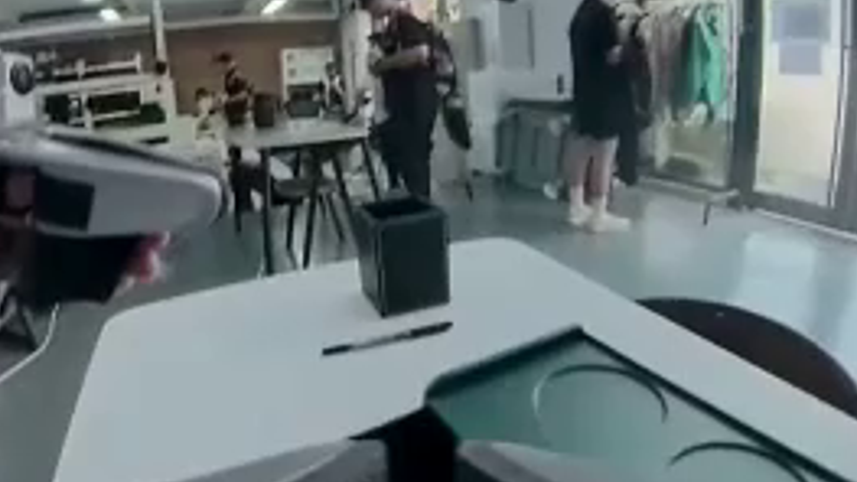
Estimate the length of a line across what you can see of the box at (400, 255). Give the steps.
Physical size ≈ 9.9 cm
Endpoints: (360, 255), (448, 255)
Apparent size = 448 − 360 = 88 px
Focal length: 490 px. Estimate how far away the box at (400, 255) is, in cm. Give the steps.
Distance from the camera = focal length × physical size ÷ apparent size = 490 × 9.9 ÷ 88 = 55.1 cm
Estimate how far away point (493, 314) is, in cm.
55.8
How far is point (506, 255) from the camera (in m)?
0.73
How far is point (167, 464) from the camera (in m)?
0.33
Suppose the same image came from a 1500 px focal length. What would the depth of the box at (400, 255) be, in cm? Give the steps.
Distance from the camera = focal length × physical size ÷ apparent size = 1500 × 9.9 ÷ 88 = 168.8 cm
